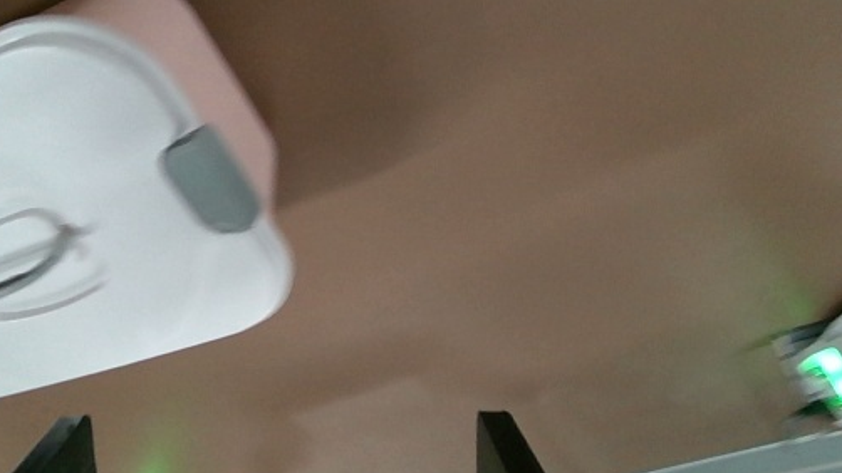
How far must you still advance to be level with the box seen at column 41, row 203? about 220 mm
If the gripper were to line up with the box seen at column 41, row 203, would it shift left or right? left
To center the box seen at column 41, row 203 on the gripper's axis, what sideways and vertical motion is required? left by 155 mm and up by 26 mm
